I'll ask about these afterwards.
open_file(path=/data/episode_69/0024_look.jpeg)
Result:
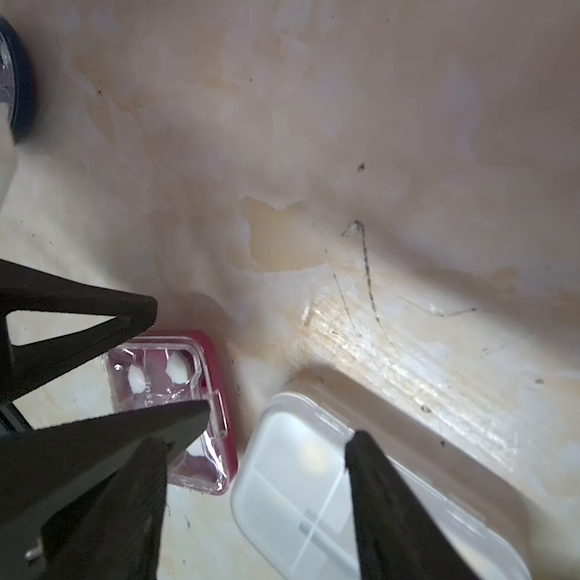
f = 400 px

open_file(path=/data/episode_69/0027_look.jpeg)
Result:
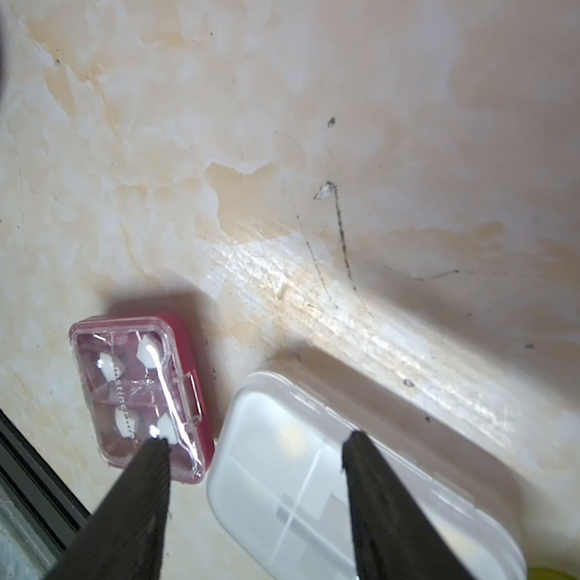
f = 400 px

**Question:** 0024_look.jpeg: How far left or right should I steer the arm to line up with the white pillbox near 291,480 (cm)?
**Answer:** 1.2 centimetres to the right

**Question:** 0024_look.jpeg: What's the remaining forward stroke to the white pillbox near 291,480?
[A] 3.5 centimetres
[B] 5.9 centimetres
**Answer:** A

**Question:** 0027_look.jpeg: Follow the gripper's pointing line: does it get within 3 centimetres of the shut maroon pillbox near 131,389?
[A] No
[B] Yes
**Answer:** A

